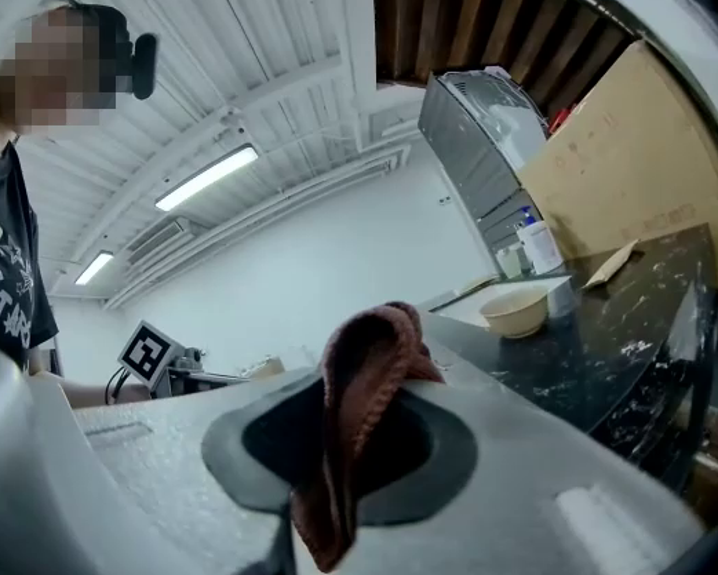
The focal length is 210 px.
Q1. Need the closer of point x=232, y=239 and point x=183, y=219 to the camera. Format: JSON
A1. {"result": "point x=183, y=219"}

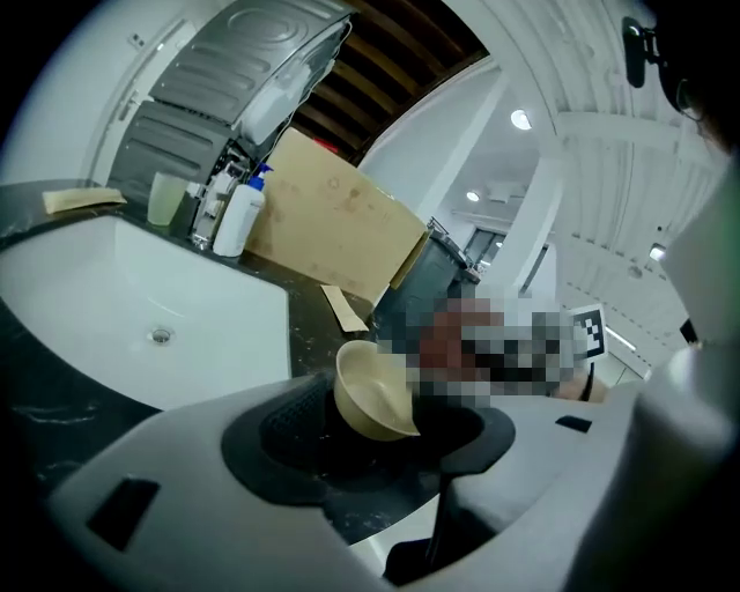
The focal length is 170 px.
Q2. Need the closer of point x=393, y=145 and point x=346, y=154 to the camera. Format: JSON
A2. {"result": "point x=393, y=145"}

